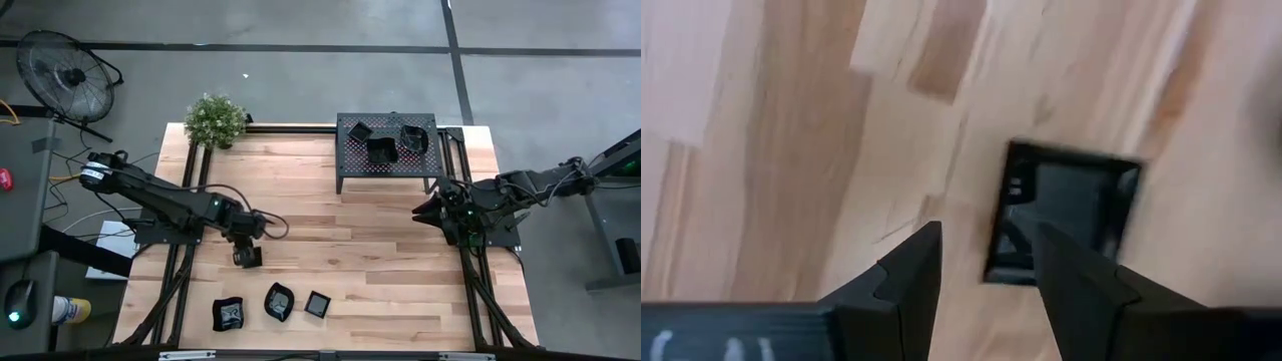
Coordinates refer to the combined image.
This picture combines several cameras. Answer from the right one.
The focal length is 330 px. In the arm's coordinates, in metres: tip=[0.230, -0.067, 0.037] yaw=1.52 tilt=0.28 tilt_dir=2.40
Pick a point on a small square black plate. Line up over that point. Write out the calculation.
Small square black plate: at (1067, 204)
Where the gripper would land: (971, 214)
Offset right in the picture: about 0.045 m
Offset up in the picture: about 0.002 m
Picture right, in the arm's axes = (cos(yaw), sin(yaw)) = (cos(1.52), sin(1.52)) = (0.051, 0.999)
Picture up, in the arm's axes = (-sin(yaw), cos(yaw)) = (-0.999, 0.051)
Move = offset right * picture right + offset up * picture up = 0.045 * (0.051, 0.999) + 0.002 * (-0.999, 0.051) = (0.000, 0.045) m
Goal = tip + move = (0.230, -0.067) + (0.000, 0.045) = (0.230, -0.022) m
Length of the move = sqrt(0.000^2 + 0.045^2) = 0.045 m
Already lined up (within 0.02 m)? 0.045 >= 0.02, so no
